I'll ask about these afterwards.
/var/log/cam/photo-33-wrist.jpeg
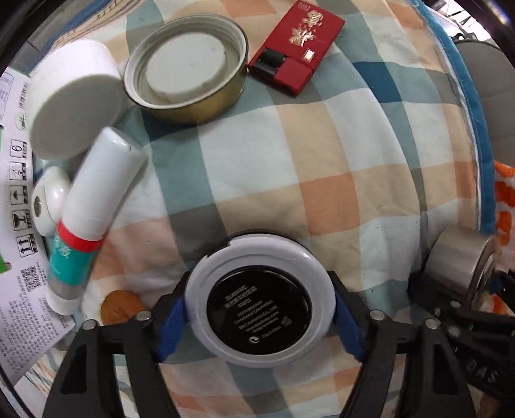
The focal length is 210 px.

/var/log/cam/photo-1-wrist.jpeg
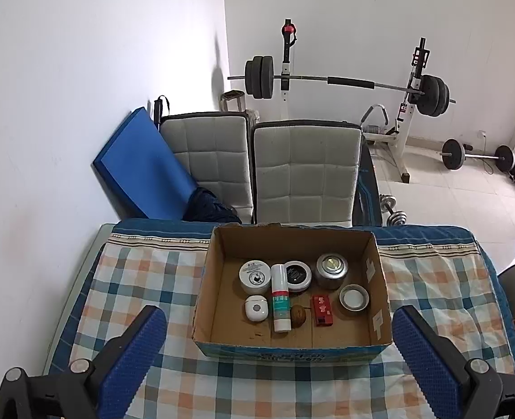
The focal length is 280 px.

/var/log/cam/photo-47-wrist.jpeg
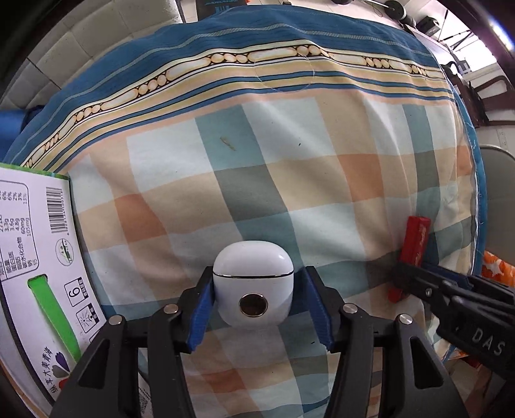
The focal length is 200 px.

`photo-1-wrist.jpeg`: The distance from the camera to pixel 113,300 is 54.0 cm.
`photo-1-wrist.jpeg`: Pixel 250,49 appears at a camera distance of 190.1 cm.
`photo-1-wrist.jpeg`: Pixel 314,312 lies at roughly 51.3 cm from the camera.
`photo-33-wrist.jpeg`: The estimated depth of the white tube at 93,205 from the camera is 8.2 cm.
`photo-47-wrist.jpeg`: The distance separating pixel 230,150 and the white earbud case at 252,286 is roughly 7.3 cm.
